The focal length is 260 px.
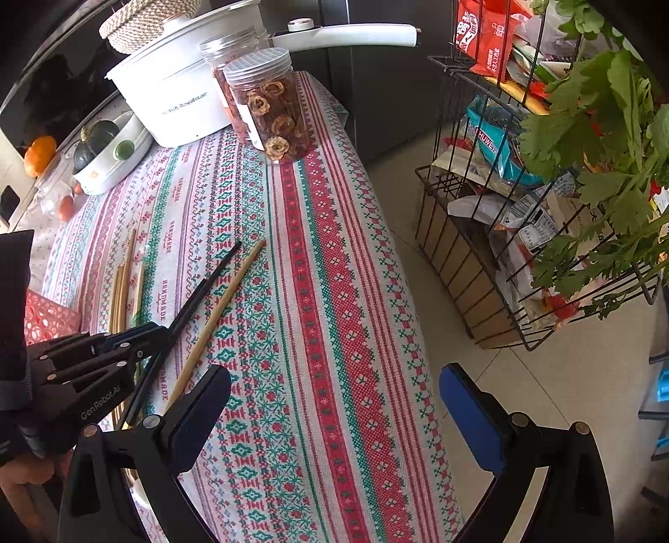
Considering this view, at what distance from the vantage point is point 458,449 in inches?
15.90

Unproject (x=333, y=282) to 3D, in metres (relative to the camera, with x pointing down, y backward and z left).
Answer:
(-0.008, -0.185, 0.002)

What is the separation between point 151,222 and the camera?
0.771 feet

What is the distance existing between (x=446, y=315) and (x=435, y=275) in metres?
0.09

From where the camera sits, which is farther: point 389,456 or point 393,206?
point 393,206

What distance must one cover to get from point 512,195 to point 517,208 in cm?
1.5

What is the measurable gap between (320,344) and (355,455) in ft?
0.25

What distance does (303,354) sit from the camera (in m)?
0.17

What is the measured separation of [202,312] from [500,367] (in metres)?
0.53

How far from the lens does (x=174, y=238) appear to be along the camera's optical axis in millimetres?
223

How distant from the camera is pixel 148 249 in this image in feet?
0.73

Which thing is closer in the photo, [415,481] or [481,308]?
[415,481]

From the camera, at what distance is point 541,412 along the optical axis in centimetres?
39.3

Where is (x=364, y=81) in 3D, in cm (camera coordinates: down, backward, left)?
(-40.1, -36.1, -5.3)

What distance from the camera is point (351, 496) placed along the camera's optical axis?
0.13 metres

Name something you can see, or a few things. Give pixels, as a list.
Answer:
- white cooking pot (167, 100)
- black wire rack (481, 259)

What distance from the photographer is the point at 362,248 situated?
0.633 feet

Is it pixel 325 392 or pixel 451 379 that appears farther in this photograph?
pixel 325 392
